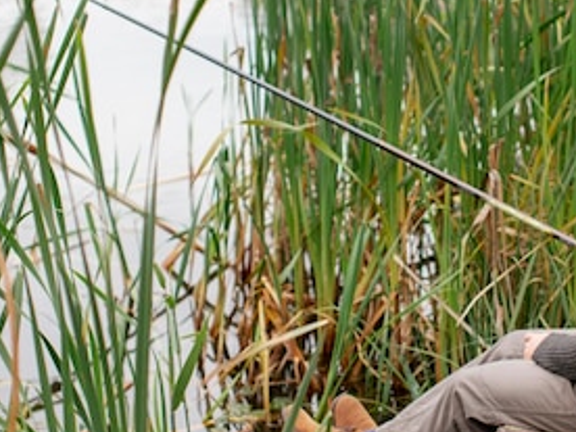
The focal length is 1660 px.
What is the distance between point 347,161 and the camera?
433 cm

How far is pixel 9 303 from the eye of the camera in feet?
6.76

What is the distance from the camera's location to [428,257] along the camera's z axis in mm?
4549

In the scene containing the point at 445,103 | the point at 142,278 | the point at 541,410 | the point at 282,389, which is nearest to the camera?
the point at 142,278

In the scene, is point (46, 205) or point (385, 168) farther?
point (385, 168)

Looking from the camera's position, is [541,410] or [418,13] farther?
[418,13]

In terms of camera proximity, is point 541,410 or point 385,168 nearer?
point 541,410

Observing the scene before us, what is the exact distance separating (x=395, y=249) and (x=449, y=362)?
33 cm

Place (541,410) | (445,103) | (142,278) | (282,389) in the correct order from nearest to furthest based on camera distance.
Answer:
(142,278) < (541,410) < (445,103) < (282,389)

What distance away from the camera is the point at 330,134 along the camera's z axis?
4307 millimetres

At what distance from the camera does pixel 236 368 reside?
4.73 m

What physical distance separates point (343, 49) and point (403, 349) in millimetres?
794

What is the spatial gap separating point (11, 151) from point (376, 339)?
1367mm

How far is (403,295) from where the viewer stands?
4.34m

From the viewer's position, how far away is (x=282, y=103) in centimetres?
435

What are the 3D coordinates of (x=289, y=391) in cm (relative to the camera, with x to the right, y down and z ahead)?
(0, 49, 465)

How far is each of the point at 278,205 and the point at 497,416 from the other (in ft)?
4.15

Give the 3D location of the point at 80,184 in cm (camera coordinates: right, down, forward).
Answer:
(-76, -11, 616)

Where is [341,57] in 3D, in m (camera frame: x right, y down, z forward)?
(0.14, -0.40, 4.21)

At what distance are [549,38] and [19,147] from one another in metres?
2.34

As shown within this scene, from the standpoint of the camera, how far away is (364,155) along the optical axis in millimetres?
4237

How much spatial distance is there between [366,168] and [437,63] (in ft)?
1.08

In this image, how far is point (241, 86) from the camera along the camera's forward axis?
438 centimetres
